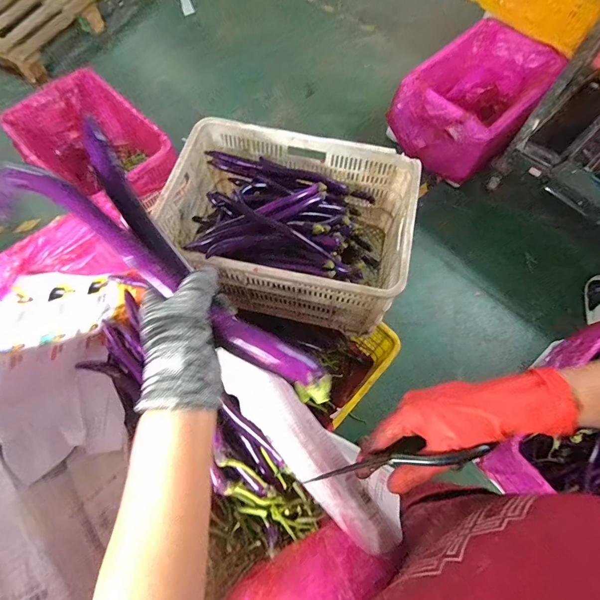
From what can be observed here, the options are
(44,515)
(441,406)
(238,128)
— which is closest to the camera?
(441,406)

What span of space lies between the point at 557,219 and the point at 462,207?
35.4 cm

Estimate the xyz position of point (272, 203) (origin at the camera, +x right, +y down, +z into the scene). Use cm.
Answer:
(-6.6, -23.4, 84.9)

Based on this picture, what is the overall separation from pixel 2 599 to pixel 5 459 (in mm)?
223

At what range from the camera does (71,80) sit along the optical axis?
1.39 meters

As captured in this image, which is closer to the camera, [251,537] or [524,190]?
[251,537]

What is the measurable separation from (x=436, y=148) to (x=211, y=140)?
96.7 centimetres

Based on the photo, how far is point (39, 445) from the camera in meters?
0.65

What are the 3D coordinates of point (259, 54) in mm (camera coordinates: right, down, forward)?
(-213, -1286, 1837)

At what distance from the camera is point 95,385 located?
71.0 centimetres

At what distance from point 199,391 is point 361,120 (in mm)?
1871

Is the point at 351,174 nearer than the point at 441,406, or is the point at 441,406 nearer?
the point at 441,406

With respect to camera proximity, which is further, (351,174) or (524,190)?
(524,190)

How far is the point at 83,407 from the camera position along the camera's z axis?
0.68m

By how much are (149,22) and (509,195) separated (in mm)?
2147

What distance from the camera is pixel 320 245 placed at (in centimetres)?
85.0

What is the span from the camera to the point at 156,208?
2.667ft

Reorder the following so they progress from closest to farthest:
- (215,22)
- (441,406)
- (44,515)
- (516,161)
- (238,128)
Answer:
(441,406), (44,515), (238,128), (516,161), (215,22)

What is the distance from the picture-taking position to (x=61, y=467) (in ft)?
2.17

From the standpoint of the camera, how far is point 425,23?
188.1cm

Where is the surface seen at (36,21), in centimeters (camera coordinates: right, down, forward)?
(-136.2, -143.9, 180.9)

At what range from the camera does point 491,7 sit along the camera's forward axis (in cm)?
150.4

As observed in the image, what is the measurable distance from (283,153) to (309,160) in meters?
0.07
